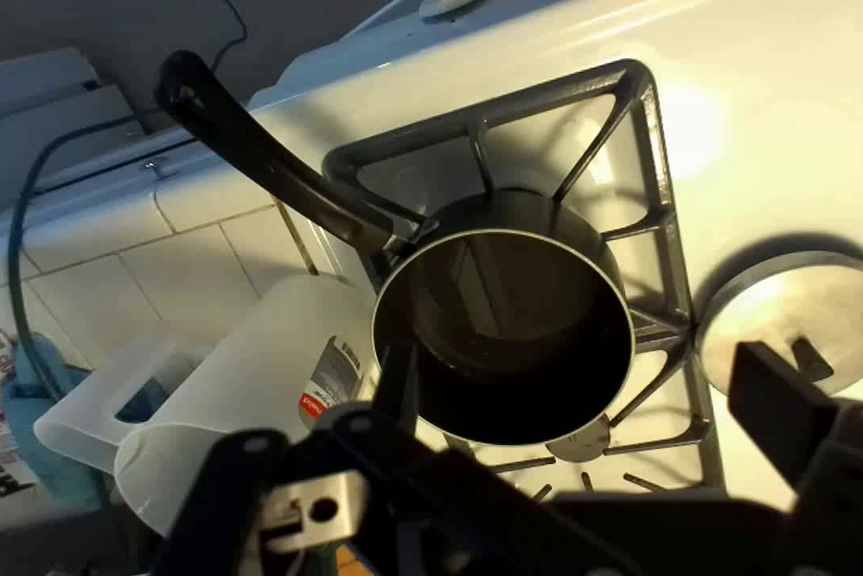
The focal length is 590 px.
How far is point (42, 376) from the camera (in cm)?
57.1
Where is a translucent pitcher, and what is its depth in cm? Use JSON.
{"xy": [232, 384], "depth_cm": 38.5}
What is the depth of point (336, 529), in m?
0.115
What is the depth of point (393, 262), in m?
0.407
